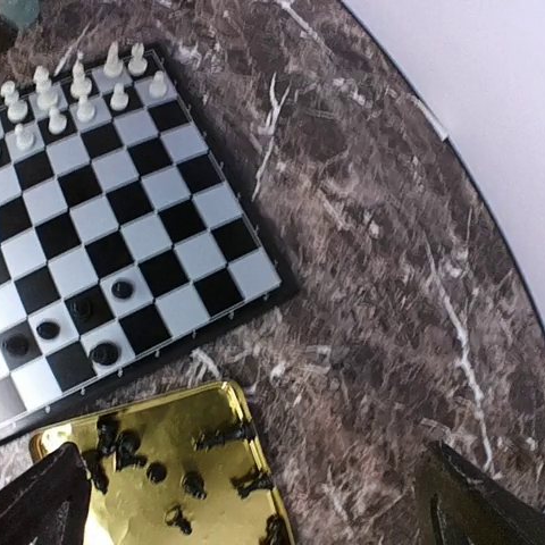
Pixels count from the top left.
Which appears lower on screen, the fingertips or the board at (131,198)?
the fingertips
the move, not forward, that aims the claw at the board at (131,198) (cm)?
9.7 left, then 1.4 up
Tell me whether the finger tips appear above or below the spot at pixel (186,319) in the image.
below
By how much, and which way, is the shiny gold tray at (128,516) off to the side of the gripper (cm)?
9.7 left
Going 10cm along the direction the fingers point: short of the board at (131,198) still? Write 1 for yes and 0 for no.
1
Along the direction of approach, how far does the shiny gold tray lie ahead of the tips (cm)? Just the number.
8.6
